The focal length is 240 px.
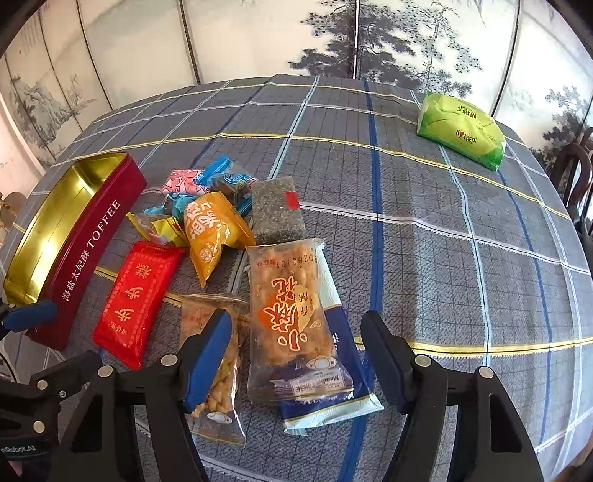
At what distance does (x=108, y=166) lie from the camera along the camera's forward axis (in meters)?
0.24

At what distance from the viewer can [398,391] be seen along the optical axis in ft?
0.20

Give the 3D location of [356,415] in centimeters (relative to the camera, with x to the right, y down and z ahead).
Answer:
(3.6, 10.2, 10.7)

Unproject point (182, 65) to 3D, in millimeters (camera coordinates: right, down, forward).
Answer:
(-370, -583, 550)

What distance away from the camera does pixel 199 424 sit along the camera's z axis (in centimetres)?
10.7

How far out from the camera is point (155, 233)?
15.9cm

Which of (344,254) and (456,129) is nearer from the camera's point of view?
(344,254)

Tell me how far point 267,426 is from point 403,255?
15.9 cm

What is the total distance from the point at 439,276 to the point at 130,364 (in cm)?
25.0

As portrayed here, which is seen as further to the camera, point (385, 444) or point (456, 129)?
point (456, 129)

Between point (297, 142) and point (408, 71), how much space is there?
507mm

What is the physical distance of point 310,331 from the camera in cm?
11.5

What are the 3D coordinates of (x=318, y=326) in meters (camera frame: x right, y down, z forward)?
(0.011, 0.044, 0.116)

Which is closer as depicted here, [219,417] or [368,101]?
[219,417]

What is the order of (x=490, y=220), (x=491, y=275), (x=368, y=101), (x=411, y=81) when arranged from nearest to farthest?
(x=491, y=275) → (x=490, y=220) → (x=368, y=101) → (x=411, y=81)

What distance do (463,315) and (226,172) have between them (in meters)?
0.24

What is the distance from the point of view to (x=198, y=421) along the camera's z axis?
0.11m

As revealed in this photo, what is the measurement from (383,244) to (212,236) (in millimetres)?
131

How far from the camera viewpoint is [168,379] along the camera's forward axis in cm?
6.0

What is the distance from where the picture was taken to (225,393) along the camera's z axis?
0.11 metres

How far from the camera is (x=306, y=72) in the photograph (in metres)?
0.54

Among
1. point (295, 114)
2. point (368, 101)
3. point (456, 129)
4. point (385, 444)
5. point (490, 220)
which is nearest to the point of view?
point (385, 444)

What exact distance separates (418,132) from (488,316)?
0.25 metres
